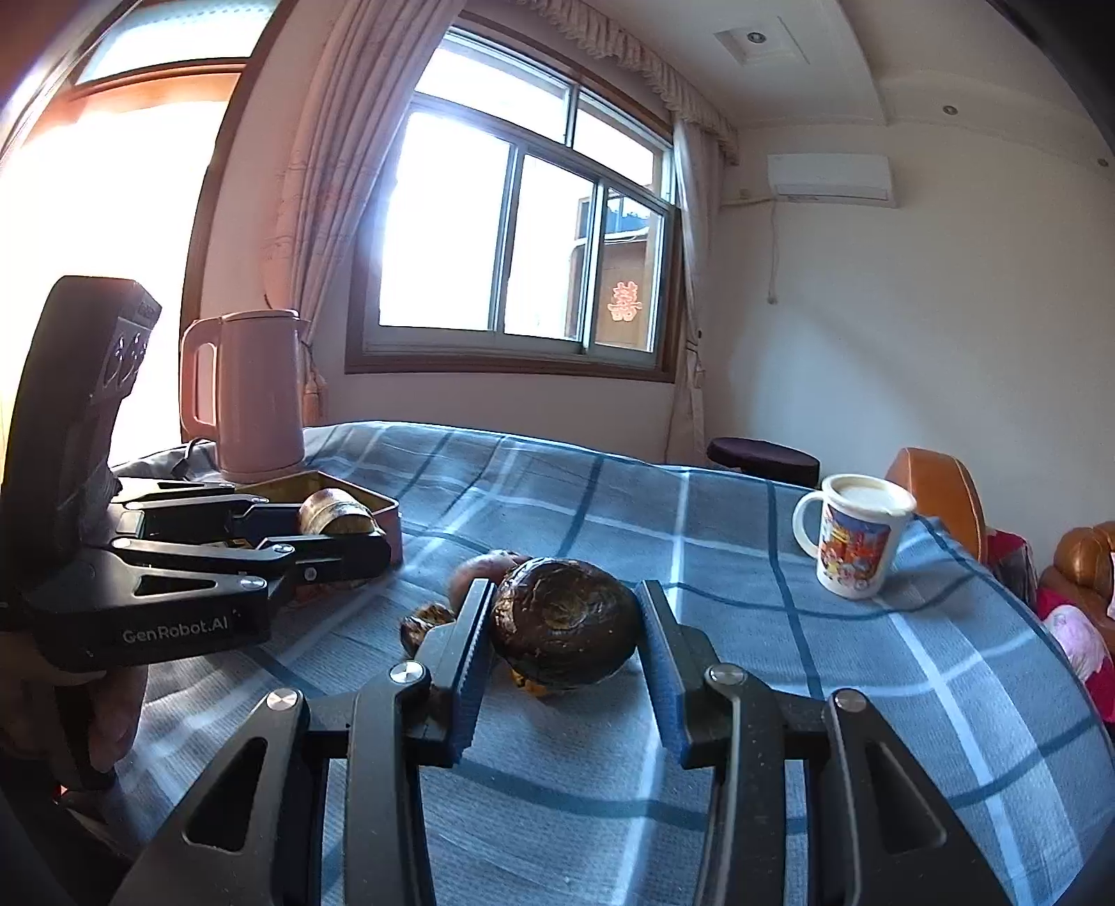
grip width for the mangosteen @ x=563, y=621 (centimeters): 3.7
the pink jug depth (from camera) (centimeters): 44.6
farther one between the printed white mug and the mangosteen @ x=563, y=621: printed white mug
